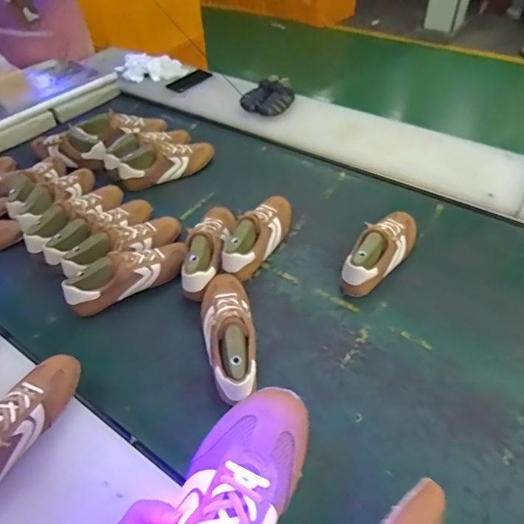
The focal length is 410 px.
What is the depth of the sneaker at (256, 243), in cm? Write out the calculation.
Opposite edges: (285, 199), (223, 271)
True size parallel to the image plane ~ 21.2 cm
Size in pixels = sqrt((285 - 223)**2 + (271 - 199)**2) = 95 px
Distance = focal length * true size / size in pixels = 410 * 21.2 / 95 = 91.5 cm
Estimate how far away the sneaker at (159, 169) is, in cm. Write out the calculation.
Opposite edges: (116, 173), (212, 146)
True size parallel to the image plane ~ 27.1 cm
Size in pixels = sqrt((212 - 116)**2 + (173 - 146)**2) = 100 px
Distance = focal length * true size / size in pixels = 410 * 27.1 / 100 = 111.1 cm
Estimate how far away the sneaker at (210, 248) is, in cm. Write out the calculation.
Opposite edges: (220, 206), (187, 298)
True size parallel to the image plane ~ 21.0 cm
Size in pixels = sqrt((220 - 187)**2 + (298 - 206)**2) = 98 px
Distance = focal length * true size / size in pixels = 410 * 21.0 / 98 = 87.9 cm
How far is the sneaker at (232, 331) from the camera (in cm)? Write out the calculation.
Opposite edges: (218, 274), (242, 400)
True size parallel to the image plane ~ 22.7 cm
Size in pixels = sqrt((242 - 218)**2 + (400 - 274)**2) = 128 px
Distance = focal length * true size / size in pixels = 410 * 22.7 / 128 = 72.7 cm
